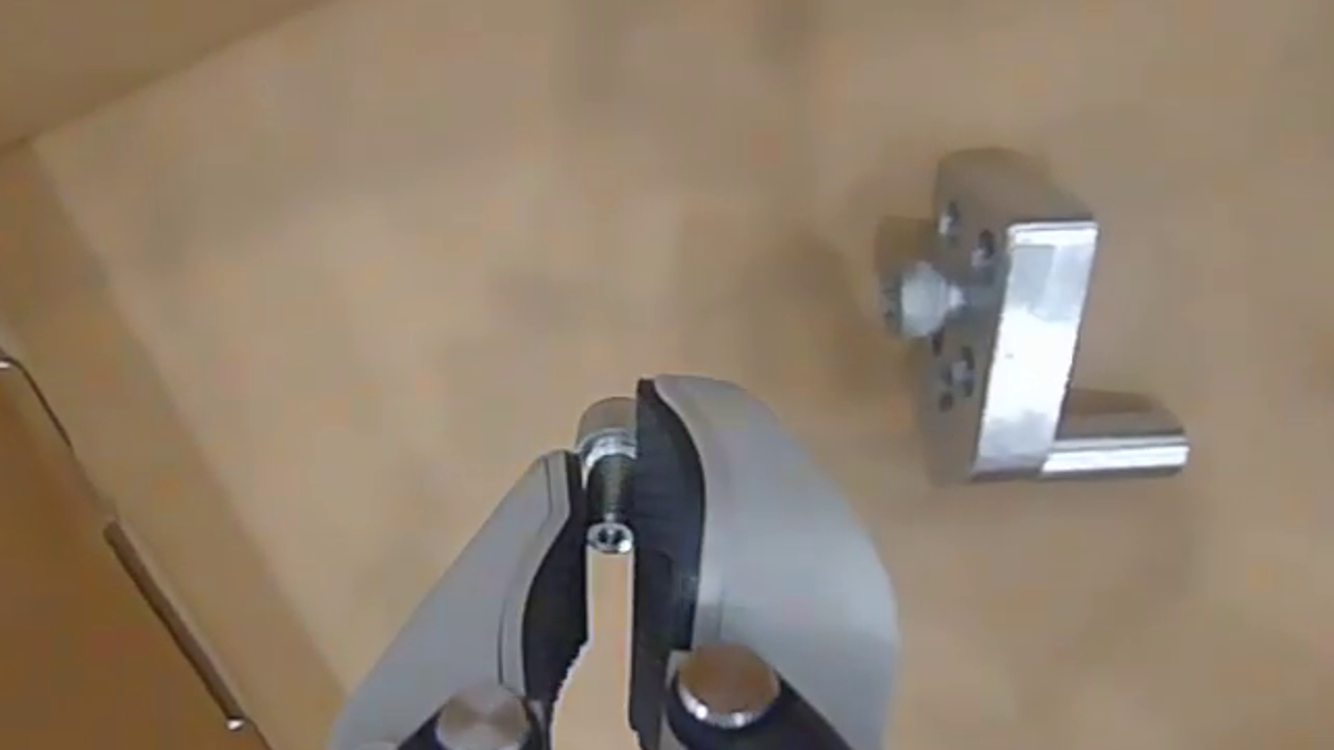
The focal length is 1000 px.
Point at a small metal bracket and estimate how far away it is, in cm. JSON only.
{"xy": [988, 293], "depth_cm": 11.8}
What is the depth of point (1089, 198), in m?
0.13
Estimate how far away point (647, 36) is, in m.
0.13
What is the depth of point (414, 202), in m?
0.15
